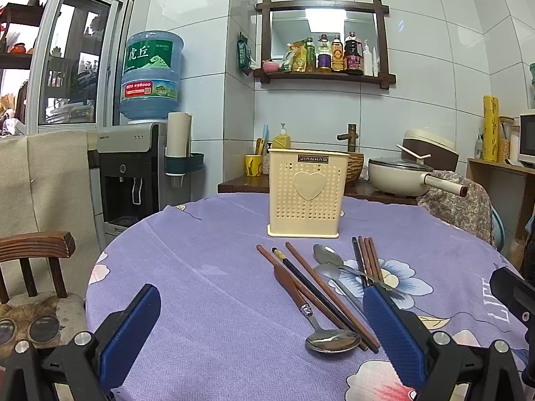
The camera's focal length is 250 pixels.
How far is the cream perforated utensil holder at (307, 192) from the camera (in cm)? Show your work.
Actual size ≈ 13.1 cm
Edge pixels: (269, 192), (343, 194)
Apparent size = √((343 - 269)² + (194 - 192)²) = 74 px
Depth = focal length × actual size / apparent size = 250 × 13.1 / 74 = 44.3 cm
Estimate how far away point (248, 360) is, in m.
0.178
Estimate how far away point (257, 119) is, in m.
1.361
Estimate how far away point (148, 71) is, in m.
0.793
